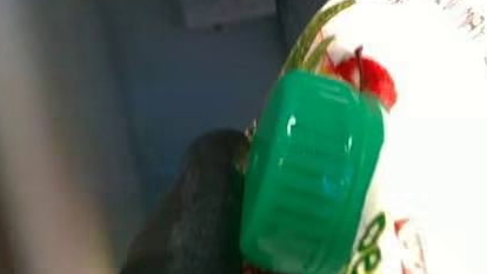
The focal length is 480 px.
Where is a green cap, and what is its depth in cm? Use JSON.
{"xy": [319, 133], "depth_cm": 6.3}
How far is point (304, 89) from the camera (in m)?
0.064
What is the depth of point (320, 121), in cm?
6.3
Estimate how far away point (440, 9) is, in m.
0.068
